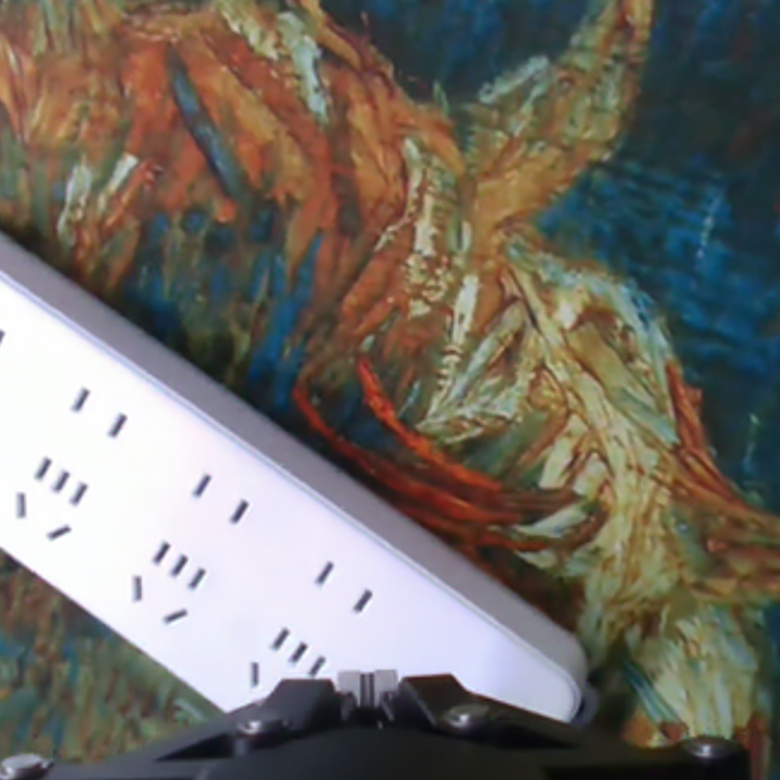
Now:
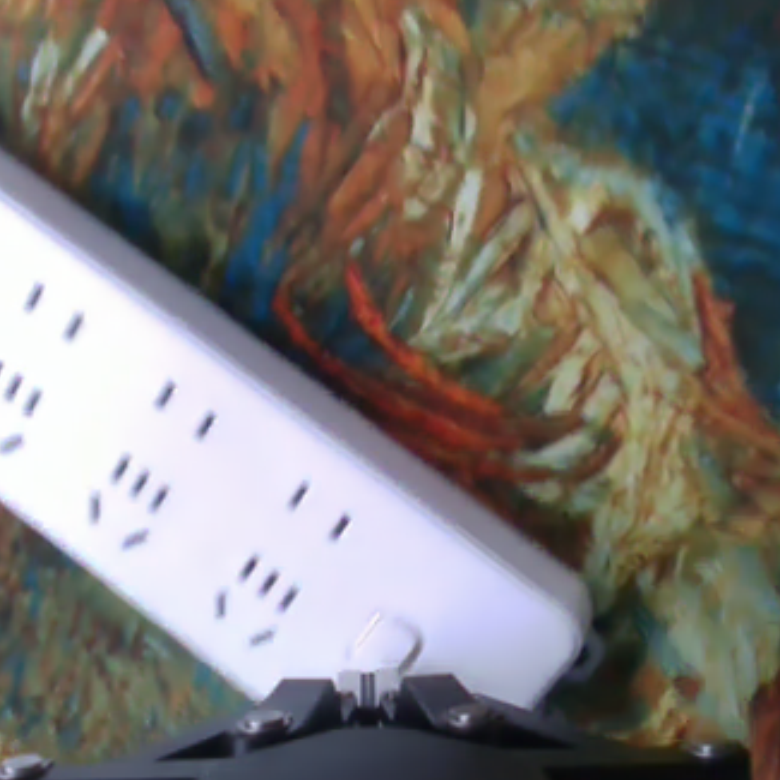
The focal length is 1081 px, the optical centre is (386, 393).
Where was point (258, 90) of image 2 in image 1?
[275, 206]
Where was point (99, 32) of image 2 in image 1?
[129, 156]
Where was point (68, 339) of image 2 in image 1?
[111, 437]
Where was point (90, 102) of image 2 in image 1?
[121, 217]
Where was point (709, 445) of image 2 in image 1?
[685, 514]
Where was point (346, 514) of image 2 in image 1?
[368, 590]
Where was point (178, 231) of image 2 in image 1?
[205, 331]
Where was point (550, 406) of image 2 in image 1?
[544, 482]
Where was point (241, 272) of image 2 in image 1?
[262, 366]
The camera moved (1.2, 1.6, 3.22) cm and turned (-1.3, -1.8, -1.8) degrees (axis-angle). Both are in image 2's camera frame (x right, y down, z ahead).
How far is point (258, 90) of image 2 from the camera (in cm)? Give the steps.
Match in image 1: (275, 206)
Lens distortion: small
With the camera's turn undone = (275, 206) rotated by (1.3, 1.8, 1.8) degrees = (315, 178)
Parallax in y = 178 - 90 = 88 px
Pixels from centre = 178 - 393 = -215 px
Depth = (focal length * move down - pixels from centre * move ahead) / parallax = (1081 * 1.6 - (-215) * 3.22) / 88 = (1729.6 - (-692.3)) / 88 = 2421.9 / 88 = 27.5 cm
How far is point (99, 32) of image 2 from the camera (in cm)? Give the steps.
Match in image 1: (129, 156)
Lens distortion: small
With the camera's turn undone = (129, 156) rotated by (1.3, 1.8, 1.8) degrees = (171, 124)
Parallax in y = 124 - 32 = 92 px
Pixels from centre = 124 - 393 = -269 px
Depth = (focal length * move down - pixels from centre * move ahead) / parallax = (1081 * 1.6 - (-269) * 3.22) / 92 = (1729.6 - (-866.18)) / 92 = 2595.78 / 92 = 28.2 cm
